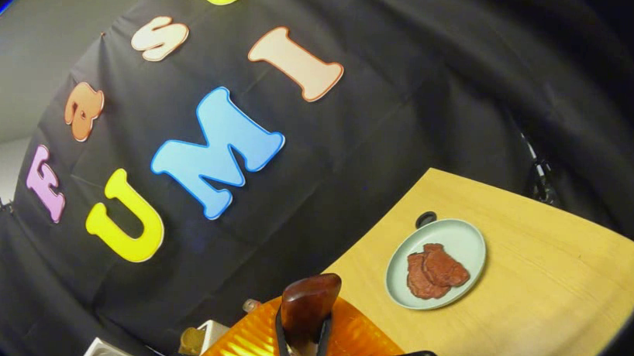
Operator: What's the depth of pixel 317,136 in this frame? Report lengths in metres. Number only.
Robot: 0.737
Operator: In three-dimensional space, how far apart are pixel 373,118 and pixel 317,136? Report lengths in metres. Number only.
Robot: 0.187
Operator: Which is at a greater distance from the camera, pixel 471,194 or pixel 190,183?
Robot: pixel 190,183
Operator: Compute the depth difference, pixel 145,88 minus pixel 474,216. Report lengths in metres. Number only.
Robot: 0.244
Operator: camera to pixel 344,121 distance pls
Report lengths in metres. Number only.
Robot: 0.735
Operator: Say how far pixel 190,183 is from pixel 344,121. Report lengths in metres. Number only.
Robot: 0.524
